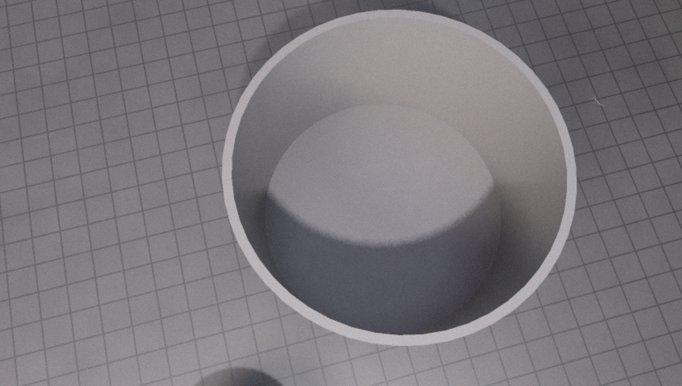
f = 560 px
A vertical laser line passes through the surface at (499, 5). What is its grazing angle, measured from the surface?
90°
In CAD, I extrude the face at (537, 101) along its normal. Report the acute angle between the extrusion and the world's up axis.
88°
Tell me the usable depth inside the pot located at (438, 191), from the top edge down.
102 mm
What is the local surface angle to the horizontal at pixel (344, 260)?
0°
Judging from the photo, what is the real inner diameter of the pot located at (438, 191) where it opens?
174 mm
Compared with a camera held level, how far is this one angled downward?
73°
